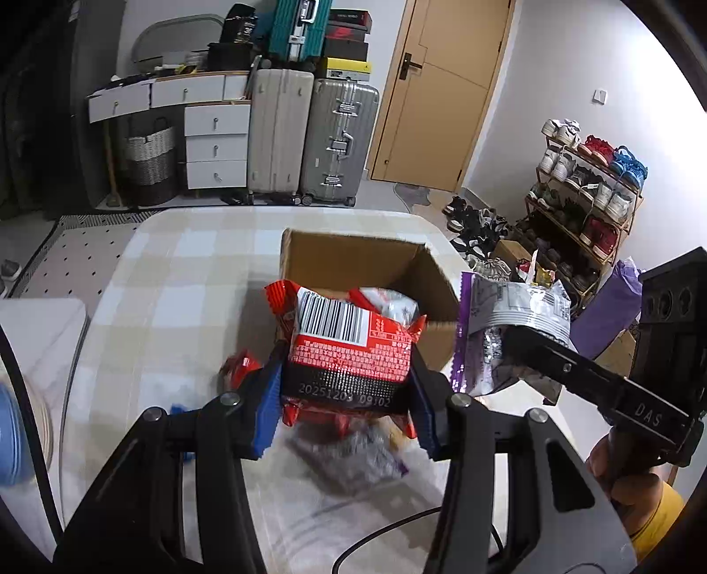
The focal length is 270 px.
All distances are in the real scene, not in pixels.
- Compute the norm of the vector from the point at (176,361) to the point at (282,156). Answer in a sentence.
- The direct distance between the point at (176,361) and the point at (282,156) works out to 57.9in.
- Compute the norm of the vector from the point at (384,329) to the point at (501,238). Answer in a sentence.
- The direct distance between the point at (384,329) and the point at (501,238) works out to 79.9in.
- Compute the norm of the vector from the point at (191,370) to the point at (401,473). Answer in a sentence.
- The direct distance between the point at (191,370) and the point at (401,473) works out to 11.8in.
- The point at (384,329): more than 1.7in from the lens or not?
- Yes
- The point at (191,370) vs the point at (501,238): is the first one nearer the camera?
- Yes
